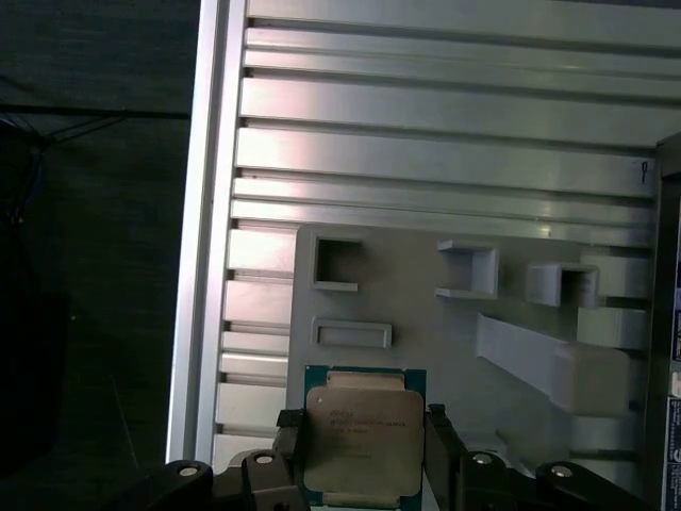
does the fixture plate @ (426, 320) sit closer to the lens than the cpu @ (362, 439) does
No.

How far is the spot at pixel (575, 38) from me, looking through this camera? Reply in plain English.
Its depth is about 33.1 cm.

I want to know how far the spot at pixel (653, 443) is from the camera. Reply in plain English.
The camera is 30.9 cm from the spot at pixel (653, 443).

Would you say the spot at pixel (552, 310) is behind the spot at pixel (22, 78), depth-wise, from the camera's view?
No.

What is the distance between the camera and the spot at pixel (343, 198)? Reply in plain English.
The spot at pixel (343, 198) sits about 33.0 cm away.

